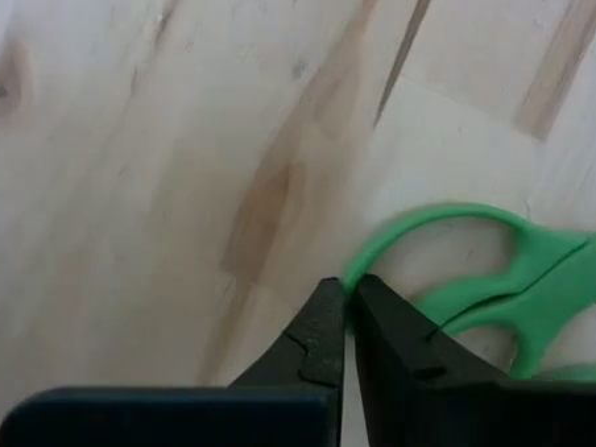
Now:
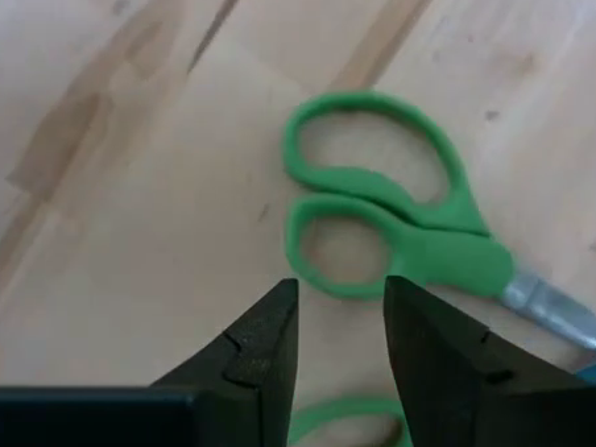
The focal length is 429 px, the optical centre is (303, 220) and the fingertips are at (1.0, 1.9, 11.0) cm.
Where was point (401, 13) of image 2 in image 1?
[582, 11]
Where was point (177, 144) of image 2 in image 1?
[376, 200]
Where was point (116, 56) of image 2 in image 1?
[303, 120]
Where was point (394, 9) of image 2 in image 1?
[577, 12]
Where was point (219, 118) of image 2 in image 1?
[413, 164]
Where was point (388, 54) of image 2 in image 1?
[574, 60]
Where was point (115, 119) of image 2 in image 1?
[310, 186]
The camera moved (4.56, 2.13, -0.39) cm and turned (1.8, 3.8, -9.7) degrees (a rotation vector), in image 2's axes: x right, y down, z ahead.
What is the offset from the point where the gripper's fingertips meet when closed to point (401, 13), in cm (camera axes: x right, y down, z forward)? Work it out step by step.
Same point in image 1: (582, 11)
Lens distortion: small
With the camera's turn undone = (582, 11) rotated by (-1.8, -3.8, 9.7) degrees = (568, 80)
Parallax in x = 568 − 401 = 167 px
Pixels from centre = 568 − 303 = 265 px
Depth = (focal length × move right − pixels from centre × move ahead) / parallax = (429 × 4.56 − 265 × (-0.39)) / 167 = (1956.24 − (-103.35)) / 167 = 2059.59 / 167 = 12.3 cm
Right of the camera = (x − centre x) × depth / focal length = (401 − 303) × 12.3 / 429 = 2.8 cm
Down from the camera = (y − centre y) × depth / focal length = (13 − 220) × 12.3 / 429 = -5.9 cm
Offset = (right, down, depth) − fingertips = (2.8, -5.9, 12.3) − (1.0, 1.9, 11.0) = (1.8, -7.8, 1.3) cm
If I closed now, would that point be between the fingertips? no
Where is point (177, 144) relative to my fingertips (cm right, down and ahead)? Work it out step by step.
Same point in image 1: (376, 200)
Lens distortion: small
With the camera's turn undone = (376, 200) rotated by (-1.8, -3.8, 9.7) degrees = (348, 224)
Parallax in x = 348 − 177 = 171 px
Pixels from centre = 348 − 303 = 45 px
Depth = (focal length × move right − pixels from centre × move ahead) / parallax = (429 × 4.56 − 45 × (-0.39)) / 171 = (1956.24 − (-17.55)) / 171 = 1973.79 / 171 = 11.5 cm
Right of the camera = (x − centre x) × depth / focal length = (177 − 303) × 11.5 / 429 = -3.4 cm
Down from the camera = (y − centre y) × depth / focal length = (144 − 220) × 11.5 / 429 = -2.0 cm
Offset = (right, down, depth) − fingertips = (-3.4, -2.0, 11.5) − (1.0, 1.9, 11.0) = (-4.4, -3.9, 0.5) cm
If I closed now, would that point be between the fingertips? no
